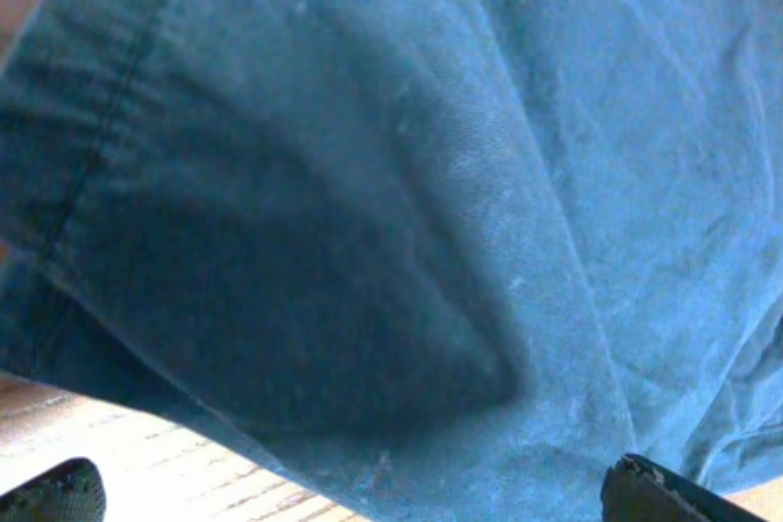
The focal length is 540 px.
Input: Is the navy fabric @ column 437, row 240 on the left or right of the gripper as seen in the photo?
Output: right
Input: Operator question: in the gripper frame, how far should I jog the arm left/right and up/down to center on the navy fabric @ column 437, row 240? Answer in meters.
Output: right: 0.022 m and up: 0.023 m
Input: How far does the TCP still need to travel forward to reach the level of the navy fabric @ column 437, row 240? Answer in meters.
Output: 0.063 m
